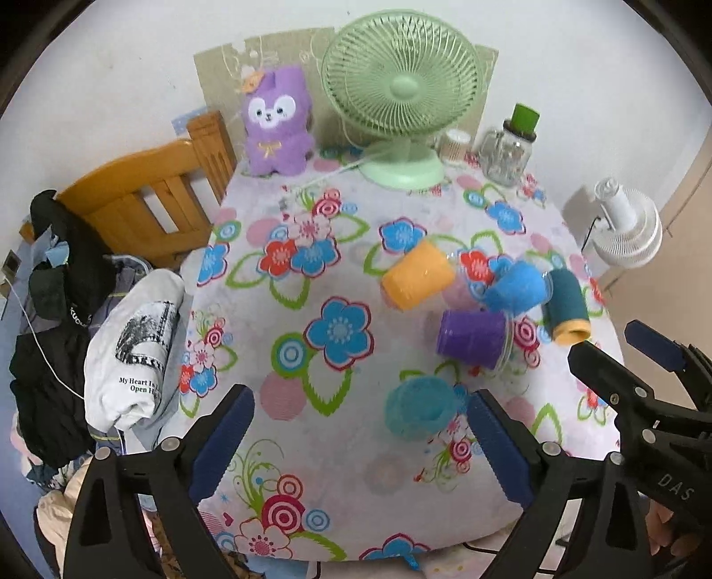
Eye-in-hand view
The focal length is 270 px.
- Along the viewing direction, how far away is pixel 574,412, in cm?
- Somewhere near 28.6 cm.
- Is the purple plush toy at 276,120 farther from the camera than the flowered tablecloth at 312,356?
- yes
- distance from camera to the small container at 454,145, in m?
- Estimated at 0.475 m.
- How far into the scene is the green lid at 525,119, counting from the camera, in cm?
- Looks like 35.2 cm.
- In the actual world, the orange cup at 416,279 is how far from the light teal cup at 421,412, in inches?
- It comes to 6.2 in.
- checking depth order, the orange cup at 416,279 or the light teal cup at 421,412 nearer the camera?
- Should be the light teal cup.
